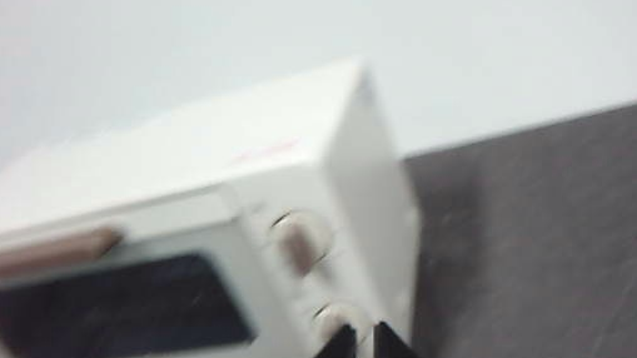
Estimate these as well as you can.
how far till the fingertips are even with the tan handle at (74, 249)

about 21 cm

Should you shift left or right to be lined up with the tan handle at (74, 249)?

left

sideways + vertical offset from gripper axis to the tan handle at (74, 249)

left by 18 cm, then down by 8 cm

